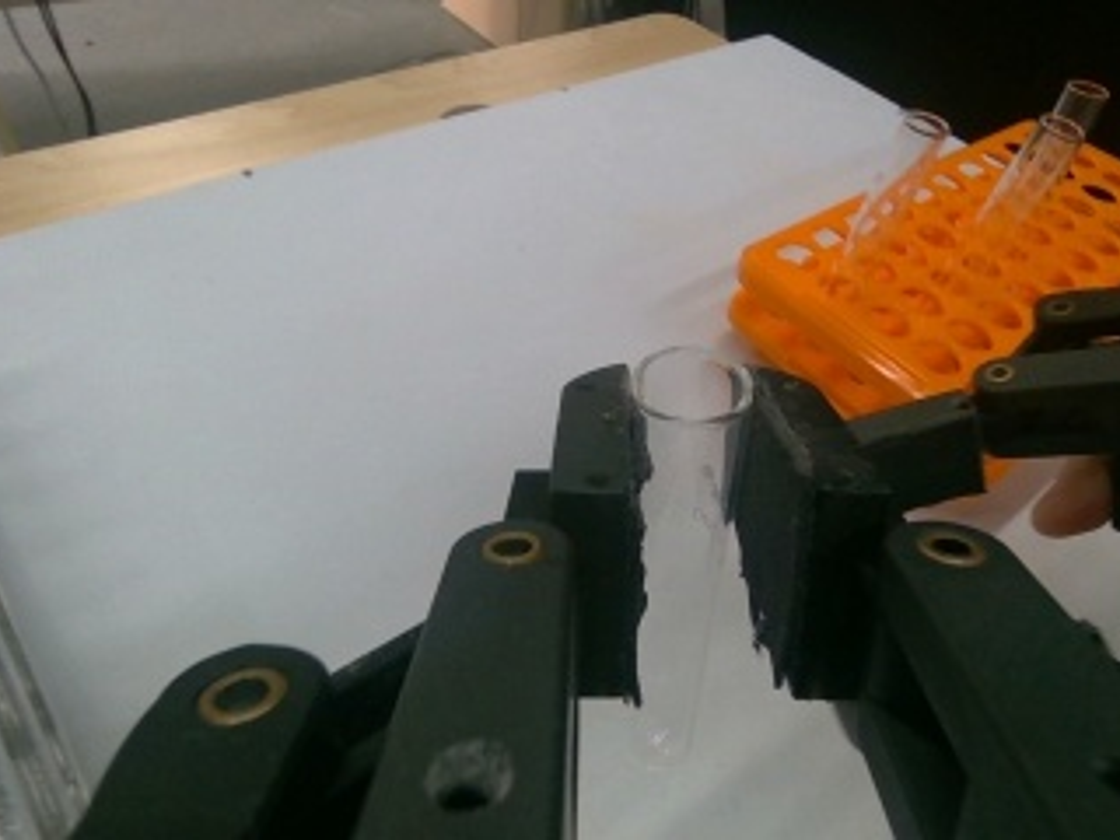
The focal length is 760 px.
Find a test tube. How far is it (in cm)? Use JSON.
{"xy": [911, 152], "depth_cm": 24.9}
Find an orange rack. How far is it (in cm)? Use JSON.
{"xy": [890, 337], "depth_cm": 27.6}
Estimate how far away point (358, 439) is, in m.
0.277
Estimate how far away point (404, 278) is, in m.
0.337
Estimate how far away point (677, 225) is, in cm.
39.0
